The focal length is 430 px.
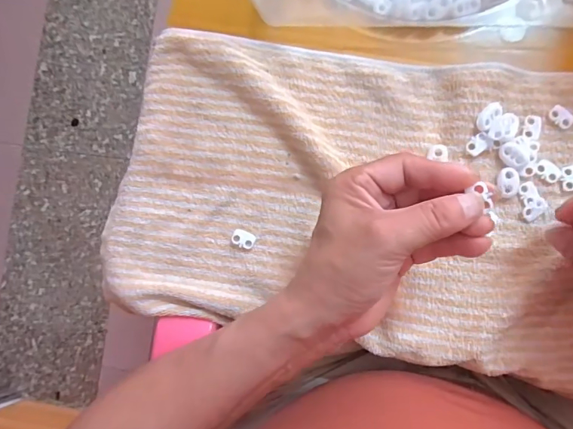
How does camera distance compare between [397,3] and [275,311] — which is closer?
[275,311]

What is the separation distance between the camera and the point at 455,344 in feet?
1.016

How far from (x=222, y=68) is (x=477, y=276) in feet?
0.840

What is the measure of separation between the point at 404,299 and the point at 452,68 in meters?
0.180

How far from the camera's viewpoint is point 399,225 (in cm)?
22.8

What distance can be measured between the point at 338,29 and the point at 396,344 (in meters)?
0.257

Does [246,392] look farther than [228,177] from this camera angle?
No

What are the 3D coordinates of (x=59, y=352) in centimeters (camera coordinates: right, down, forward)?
(-46.4, 28.5, 86.7)

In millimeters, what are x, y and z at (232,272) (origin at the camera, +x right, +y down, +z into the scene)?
(-43, 47, 340)

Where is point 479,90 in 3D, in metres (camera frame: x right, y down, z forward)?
(0.142, -0.090, 0.327)

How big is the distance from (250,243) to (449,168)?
0.528ft

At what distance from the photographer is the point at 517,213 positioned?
1.056 feet

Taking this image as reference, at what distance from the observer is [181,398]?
0.266m

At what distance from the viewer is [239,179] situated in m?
0.351

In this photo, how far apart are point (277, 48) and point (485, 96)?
0.544 feet

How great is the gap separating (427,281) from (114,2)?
3.152 ft

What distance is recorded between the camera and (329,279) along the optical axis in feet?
0.779

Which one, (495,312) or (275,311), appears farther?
(495,312)

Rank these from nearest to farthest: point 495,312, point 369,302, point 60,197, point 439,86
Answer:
point 369,302, point 495,312, point 439,86, point 60,197

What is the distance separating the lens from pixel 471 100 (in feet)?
1.077

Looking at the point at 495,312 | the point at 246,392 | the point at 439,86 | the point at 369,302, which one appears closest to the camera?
the point at 369,302

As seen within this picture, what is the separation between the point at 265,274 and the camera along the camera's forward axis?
1.100 feet

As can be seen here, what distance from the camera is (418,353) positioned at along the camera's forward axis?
0.314 metres
